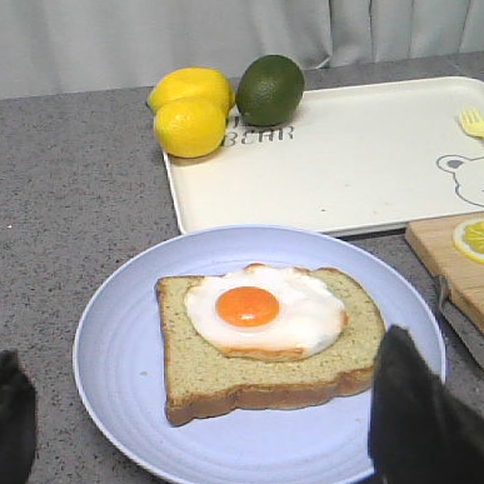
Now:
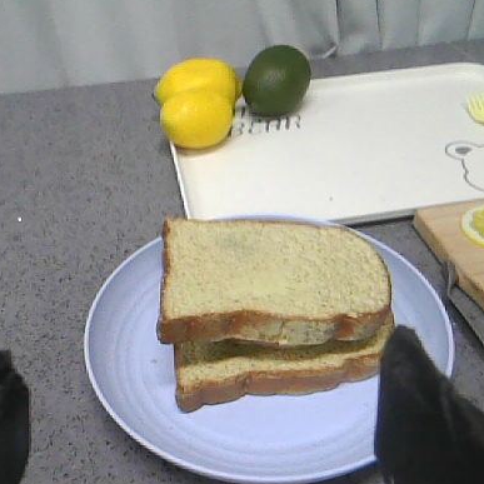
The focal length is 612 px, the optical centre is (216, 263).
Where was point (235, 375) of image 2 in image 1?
[226, 389]
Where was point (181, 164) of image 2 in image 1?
[174, 173]
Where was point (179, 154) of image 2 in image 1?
[172, 163]
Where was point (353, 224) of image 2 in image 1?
[345, 236]
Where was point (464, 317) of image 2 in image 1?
[456, 331]
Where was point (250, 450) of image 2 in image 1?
[240, 466]
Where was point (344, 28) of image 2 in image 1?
[337, 39]
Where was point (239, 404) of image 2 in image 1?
[229, 418]
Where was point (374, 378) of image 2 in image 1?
[366, 392]
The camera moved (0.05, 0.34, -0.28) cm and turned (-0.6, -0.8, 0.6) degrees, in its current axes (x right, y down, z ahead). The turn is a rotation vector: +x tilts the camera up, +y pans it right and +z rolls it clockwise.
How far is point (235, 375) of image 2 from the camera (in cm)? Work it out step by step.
In image 1: (226, 389)
Lens distortion: small
Corrected for the turn = (226, 389) rotated by (0.6, 0.8, -0.6) degrees = (236, 382)
Disparity in y = 382 - 375 = 7 px, too small to triangulate
Depth ≈ 35.9 cm
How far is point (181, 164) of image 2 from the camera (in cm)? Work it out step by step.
In image 1: (174, 173)
Lens distortion: small
Corrected for the turn = (174, 173) rotated by (0.6, 0.8, -0.6) degrees = (182, 167)
Disparity in y = 167 - 164 = 3 px, too small to triangulate
Depth ≈ 58.8 cm
